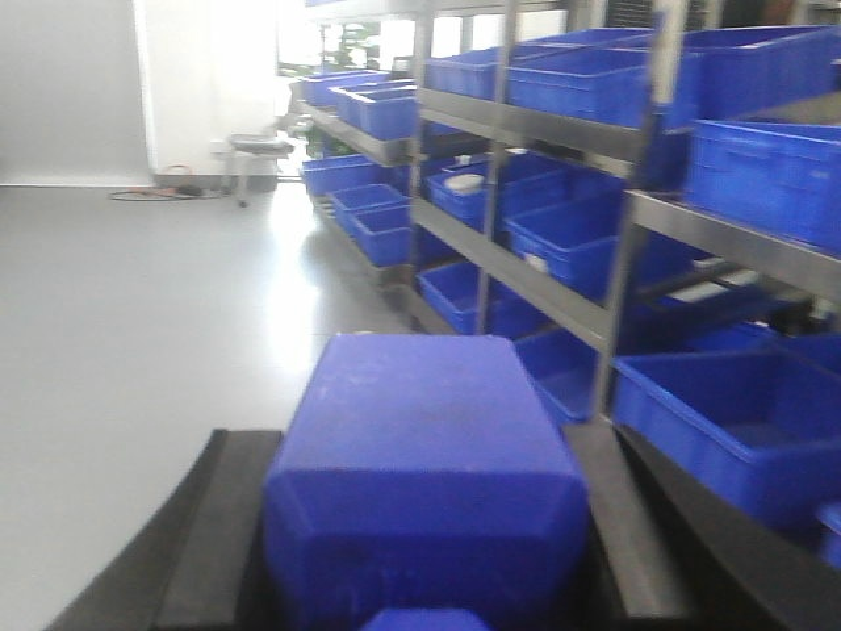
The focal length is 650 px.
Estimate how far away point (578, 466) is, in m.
0.091
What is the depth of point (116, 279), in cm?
336.3
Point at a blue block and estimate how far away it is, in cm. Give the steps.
Position in the image: (425, 483)
Opposite edges: (266, 483), (584, 483)
Span in pixels = 584 - 266 = 318 px
True span: about 4.0 cm
Distance from the camera = focal length * true span / span in pixels = 650 * 4.0 / 318 = 8.2 cm
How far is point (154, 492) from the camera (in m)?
1.848
